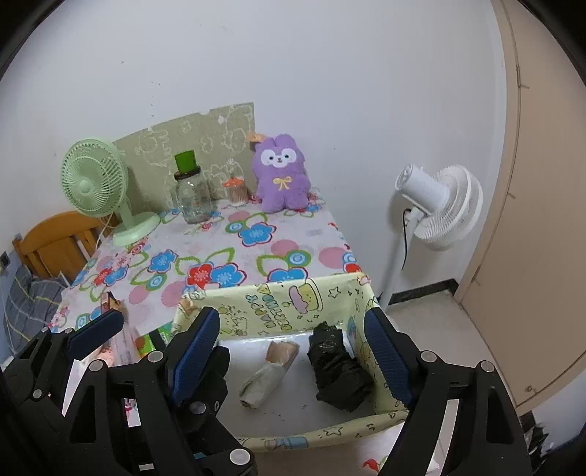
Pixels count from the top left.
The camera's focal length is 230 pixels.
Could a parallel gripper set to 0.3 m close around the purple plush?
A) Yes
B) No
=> A)
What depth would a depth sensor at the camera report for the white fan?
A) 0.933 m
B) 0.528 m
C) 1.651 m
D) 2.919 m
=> B)
